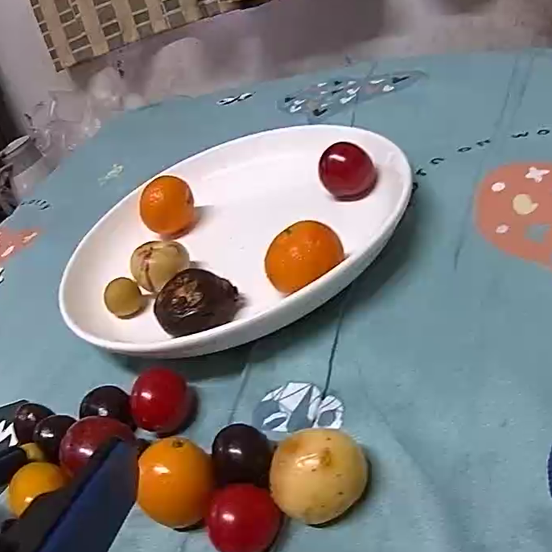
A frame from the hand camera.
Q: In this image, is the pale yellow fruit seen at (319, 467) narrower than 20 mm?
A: no
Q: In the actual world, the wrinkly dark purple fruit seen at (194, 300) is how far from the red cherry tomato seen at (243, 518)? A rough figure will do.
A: It's about 130 mm.
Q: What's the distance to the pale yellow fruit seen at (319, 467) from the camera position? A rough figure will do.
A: 170 mm or so.
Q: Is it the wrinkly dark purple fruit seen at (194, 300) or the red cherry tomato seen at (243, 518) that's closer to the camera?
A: I'd say the red cherry tomato.
